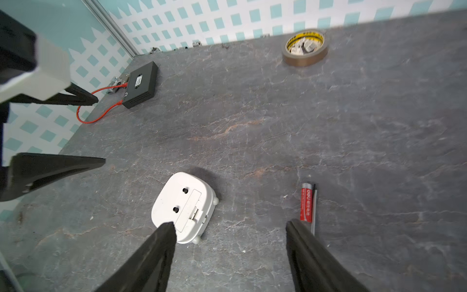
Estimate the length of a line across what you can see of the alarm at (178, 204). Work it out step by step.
Actual span ~ 9.7 cm
Opposite edges: (158, 194), (209, 221)
Span in pixels = sqrt((209 - 158)**2 + (221 - 194)**2) = 58 px
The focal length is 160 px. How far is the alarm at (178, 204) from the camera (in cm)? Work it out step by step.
Distance = focal length * actual span / span in pixels = 160 * 9.7 / 58 = 26.8 cm
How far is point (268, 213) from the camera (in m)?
0.247
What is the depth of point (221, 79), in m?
0.446
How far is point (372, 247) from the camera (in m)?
0.193
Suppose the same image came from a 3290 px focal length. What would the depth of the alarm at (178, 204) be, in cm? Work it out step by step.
Distance = focal length * actual span / span in pixels = 3290 * 9.7 / 58 = 550.2 cm
